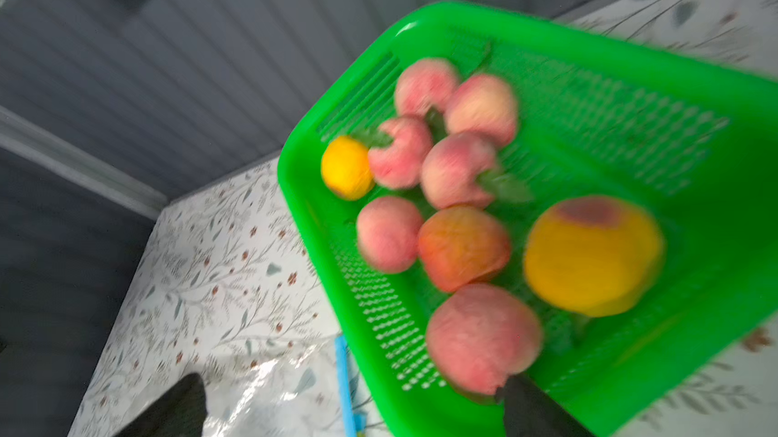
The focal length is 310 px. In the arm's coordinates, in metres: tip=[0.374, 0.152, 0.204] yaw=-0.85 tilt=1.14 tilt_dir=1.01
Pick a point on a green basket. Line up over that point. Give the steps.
Green basket: at (648, 126)
Spot straight below the gripper: (468, 413)
Offset right in the picture ≈ 0.150 m
Offset up in the picture ≈ 0.154 m
Picture right, in the arm's axes = (cos(yaw), sin(yaw)) = (cos(-0.85), sin(-0.85)) = (0.660, -0.751)
Picture up, in the arm's axes = (-sin(yaw), cos(yaw)) = (0.751, 0.660)
Move = offset right × picture right + offset up × picture up = 0.150 × (0.660, -0.751) + 0.154 × (0.751, 0.660) = (0.215, -0.011) m
Target = tip + move = (0.374, 0.152) + (0.215, -0.011) = (0.589, 0.141) m
Distance to move = √(0.215² + (-0.011)²) = 0.215 m
Lined up already (within 0.02 m)? 0.215 ≥ 0.02, so no
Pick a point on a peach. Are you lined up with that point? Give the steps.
Peach: at (484, 332)
Spot straight below the gripper: (468, 413)
Offset right in the picture ≈ 0.019 m
Offset up in the picture ≈ 0.042 m
Picture right, in the arm's axes = (cos(yaw), sin(yaw)) = (cos(-0.85), sin(-0.85)) = (0.660, -0.751)
Picture up, in the arm's axes = (-sin(yaw), cos(yaw)) = (0.751, 0.660)
Move = offset right × picture right + offset up × picture up = 0.019 × (0.660, -0.751) + 0.042 × (0.751, 0.660) = (0.044, 0.013) m
Target = tip + move = (0.374, 0.152) + (0.044, 0.013) = (0.418, 0.165) m
Distance to move = √(0.044² + 0.013²) = 0.046 m
Lined up (within 0.02 m)? 0.046 ≥ 0.02, so no
